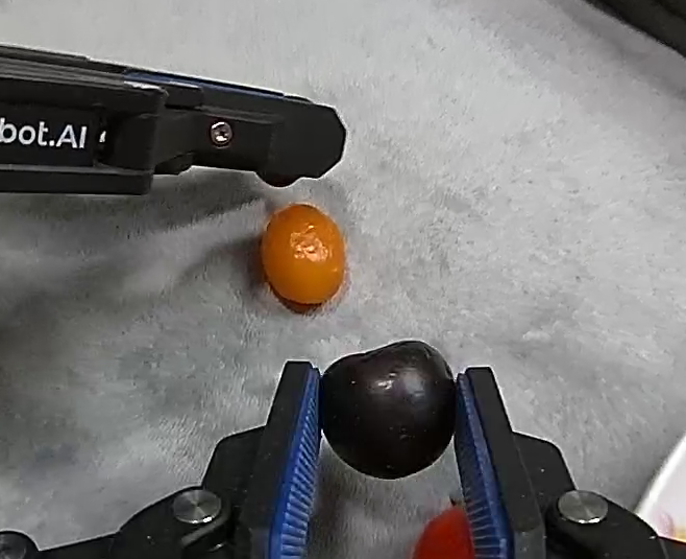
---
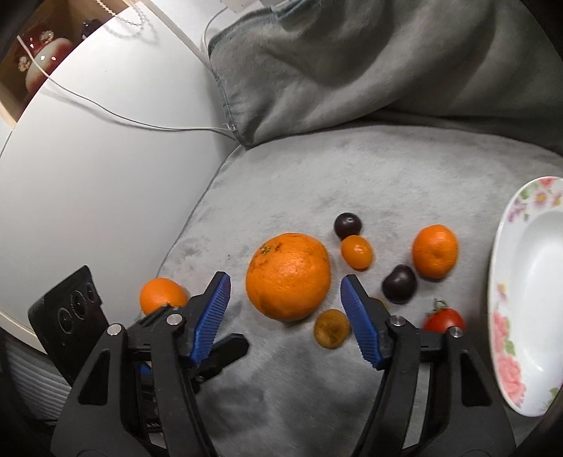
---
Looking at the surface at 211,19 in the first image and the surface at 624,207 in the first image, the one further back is the surface at 211,19 in the first image.
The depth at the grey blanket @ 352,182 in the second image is 21.3 centimeters.
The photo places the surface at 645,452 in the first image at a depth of 15.0 centimeters.
